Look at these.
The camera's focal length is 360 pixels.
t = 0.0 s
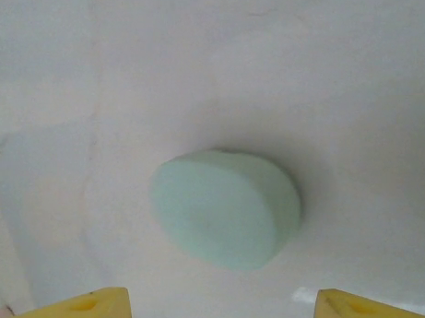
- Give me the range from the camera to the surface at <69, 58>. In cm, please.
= 20.5
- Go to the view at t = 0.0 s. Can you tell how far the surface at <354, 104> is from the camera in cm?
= 11.1
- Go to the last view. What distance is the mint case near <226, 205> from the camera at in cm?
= 12.4
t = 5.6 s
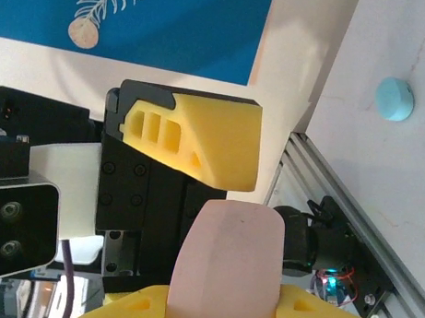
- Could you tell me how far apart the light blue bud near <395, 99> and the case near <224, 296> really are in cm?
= 44.3
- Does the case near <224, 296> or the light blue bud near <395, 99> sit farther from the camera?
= light blue bud
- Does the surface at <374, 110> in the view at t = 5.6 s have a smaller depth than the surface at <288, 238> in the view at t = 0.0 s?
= nope
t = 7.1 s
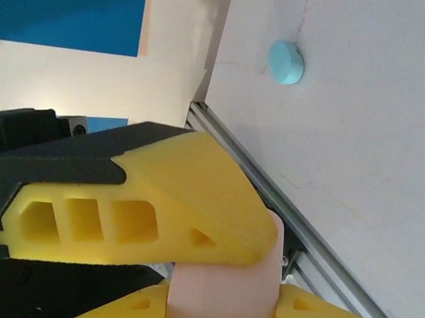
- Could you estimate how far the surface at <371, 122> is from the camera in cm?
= 36.5
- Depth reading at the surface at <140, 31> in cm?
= 64.1
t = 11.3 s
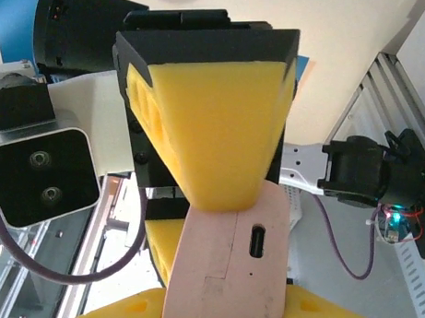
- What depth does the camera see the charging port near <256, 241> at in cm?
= 8.2
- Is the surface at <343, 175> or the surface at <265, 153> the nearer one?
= surface at <265, 153>
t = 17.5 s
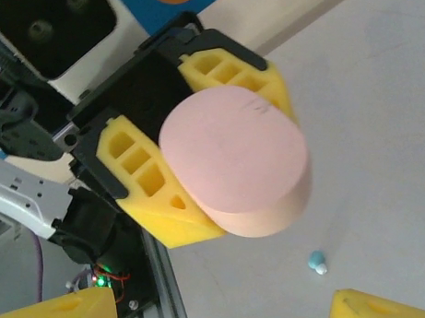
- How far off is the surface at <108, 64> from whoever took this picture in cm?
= 18.0
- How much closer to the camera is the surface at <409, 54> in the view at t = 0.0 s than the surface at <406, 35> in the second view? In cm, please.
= 38.0
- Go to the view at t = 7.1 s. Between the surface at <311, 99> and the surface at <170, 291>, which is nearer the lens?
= surface at <170, 291>
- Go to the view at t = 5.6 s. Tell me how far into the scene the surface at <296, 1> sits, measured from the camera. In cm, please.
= 64.6
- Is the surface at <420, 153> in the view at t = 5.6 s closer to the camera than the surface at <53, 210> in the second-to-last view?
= nope
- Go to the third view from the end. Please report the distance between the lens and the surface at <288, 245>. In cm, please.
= 48.0
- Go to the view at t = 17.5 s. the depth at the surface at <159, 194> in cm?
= 12.8
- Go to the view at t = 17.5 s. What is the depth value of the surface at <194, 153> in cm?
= 11.8
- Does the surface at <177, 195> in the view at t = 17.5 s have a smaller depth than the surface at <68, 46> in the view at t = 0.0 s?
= yep
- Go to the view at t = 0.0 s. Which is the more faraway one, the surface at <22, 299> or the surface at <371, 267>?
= surface at <22, 299>
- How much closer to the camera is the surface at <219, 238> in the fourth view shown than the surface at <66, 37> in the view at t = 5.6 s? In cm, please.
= 55.0
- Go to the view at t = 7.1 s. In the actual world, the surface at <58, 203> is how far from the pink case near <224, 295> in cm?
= 4.2
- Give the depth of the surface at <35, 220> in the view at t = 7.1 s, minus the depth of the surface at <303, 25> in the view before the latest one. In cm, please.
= -58.8
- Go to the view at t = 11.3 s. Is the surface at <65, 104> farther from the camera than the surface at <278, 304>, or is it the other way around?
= surface at <65, 104>
